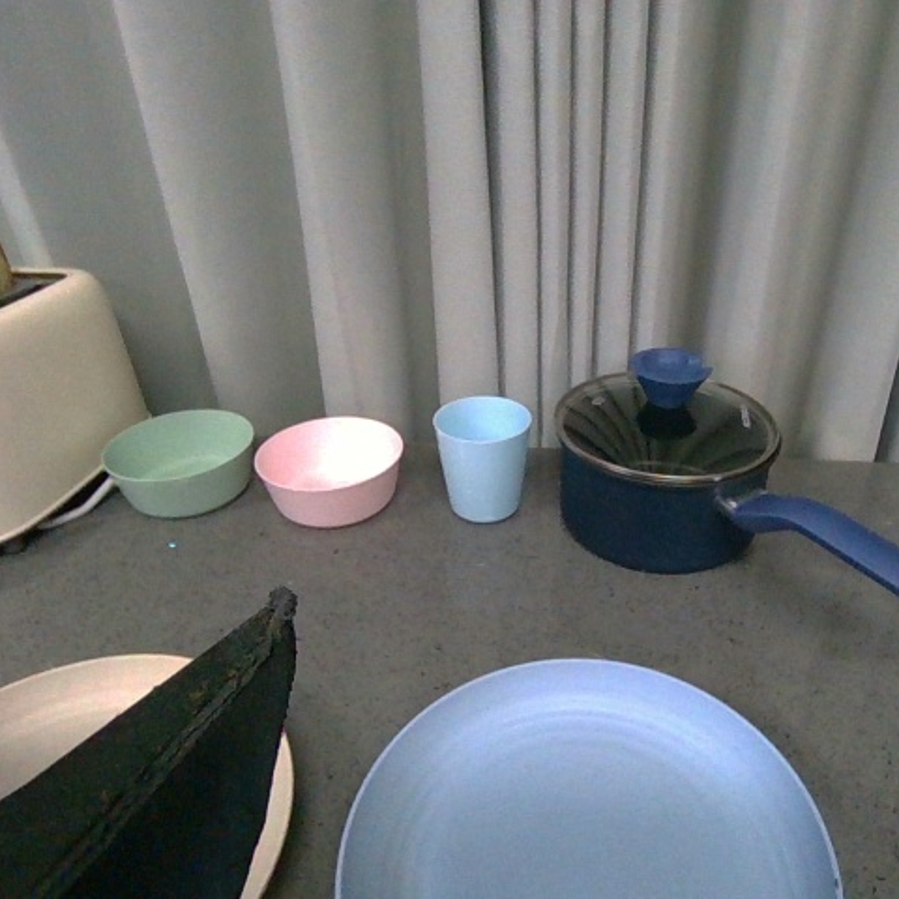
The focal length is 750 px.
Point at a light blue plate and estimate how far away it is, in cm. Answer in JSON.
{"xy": [583, 789], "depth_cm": 38.2}
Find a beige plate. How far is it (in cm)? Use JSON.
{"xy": [49, 733], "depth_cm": 39.8}
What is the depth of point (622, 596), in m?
0.524
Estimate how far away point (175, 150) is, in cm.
56.6
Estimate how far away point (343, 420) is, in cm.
64.9
